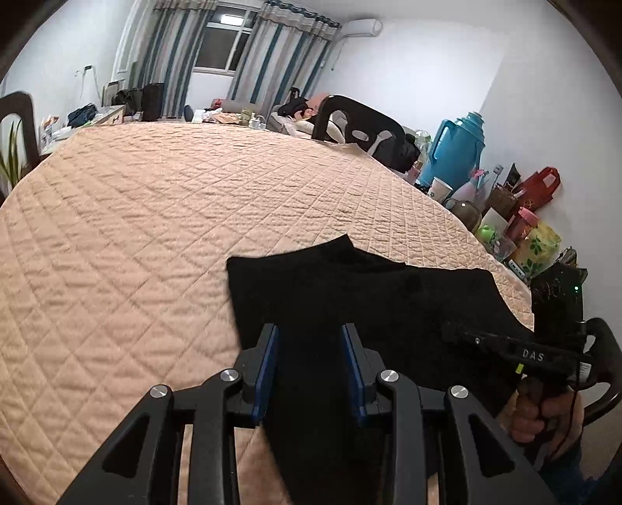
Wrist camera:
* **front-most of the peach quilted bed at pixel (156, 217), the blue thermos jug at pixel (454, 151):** the peach quilted bed
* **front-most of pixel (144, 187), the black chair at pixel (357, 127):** pixel (144, 187)
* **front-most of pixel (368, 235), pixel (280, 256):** pixel (280, 256)
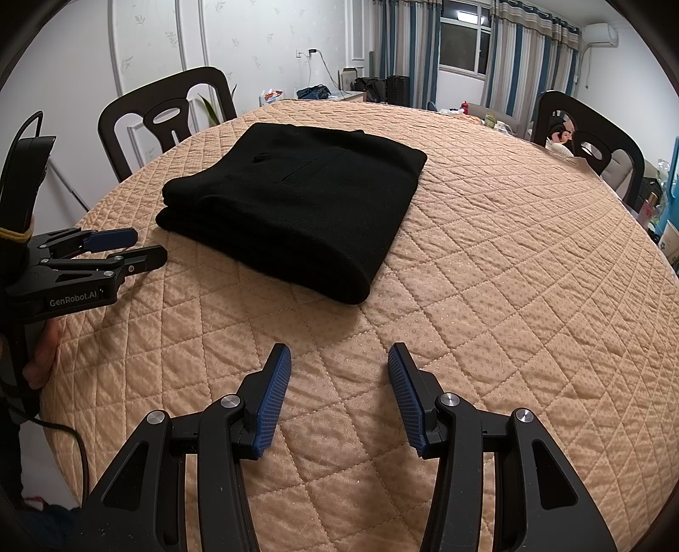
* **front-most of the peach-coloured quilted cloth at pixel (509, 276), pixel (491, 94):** the peach-coloured quilted cloth at pixel (509, 276)
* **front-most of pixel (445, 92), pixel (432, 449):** pixel (432, 449)
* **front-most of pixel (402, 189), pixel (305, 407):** pixel (305, 407)
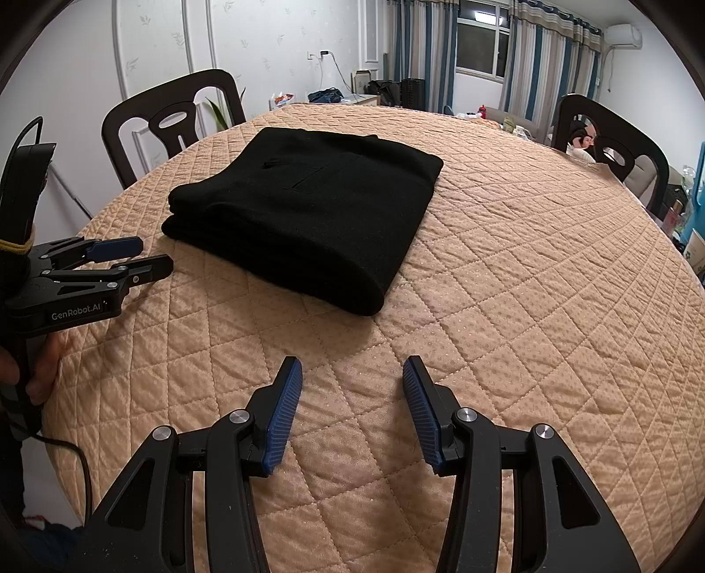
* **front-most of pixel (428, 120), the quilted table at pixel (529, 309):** the quilted table at pixel (529, 309)
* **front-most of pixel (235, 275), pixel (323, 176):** pixel (235, 275)
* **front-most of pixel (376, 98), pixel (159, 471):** pixel (159, 471)
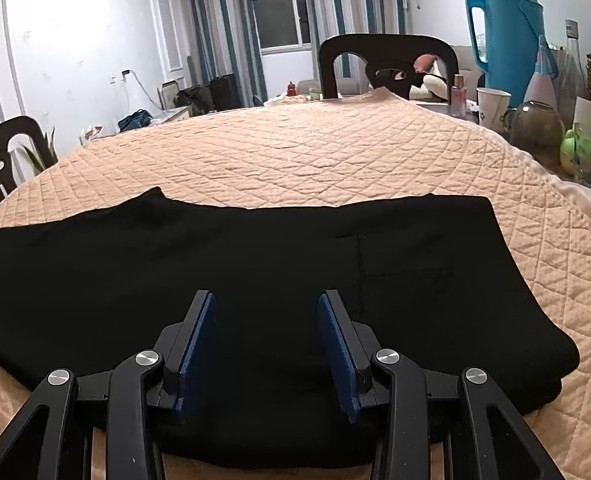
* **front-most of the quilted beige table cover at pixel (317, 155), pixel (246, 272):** pixel (246, 272)
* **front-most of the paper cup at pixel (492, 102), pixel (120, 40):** the paper cup at pixel (492, 102)
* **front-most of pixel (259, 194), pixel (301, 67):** pixel (259, 194)
